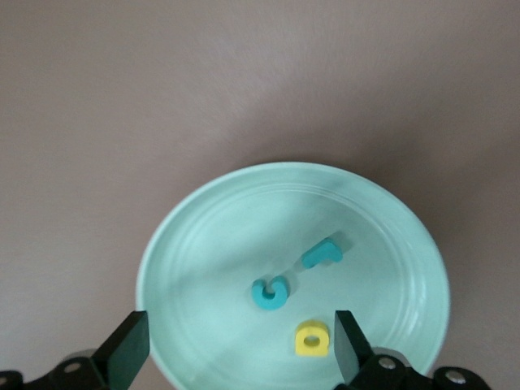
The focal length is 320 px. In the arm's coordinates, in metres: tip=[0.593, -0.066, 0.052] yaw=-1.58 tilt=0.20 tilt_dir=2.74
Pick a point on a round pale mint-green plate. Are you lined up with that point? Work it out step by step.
Round pale mint-green plate: at (244, 227)
Spot straight below the gripper: (253, 268)
Gap right in the picture ≈ -0.005 m
Gap up in the picture ≈ 0.029 m
Picture right, in the arm's axes = (cos(yaw), sin(yaw)) = (cos(-1.58), sin(-1.58)) = (-0.009, -1.000)
Picture up, in the arm's axes = (-sin(yaw), cos(yaw)) = (1.000, -0.009)
Move = gap right × picture right + gap up × picture up = -0.005 × (-0.009, -1.000) + 0.029 × (1.000, -0.009) = (0.029, 0.005) m
Goal = tip + move = (0.593, -0.066) + (0.029, 0.005) = (0.622, -0.061) m
Distance to move = √(0.029² + 0.005²) = 0.029 m
Lined up (within 0.02 m)? 0.029 ≥ 0.02, so no
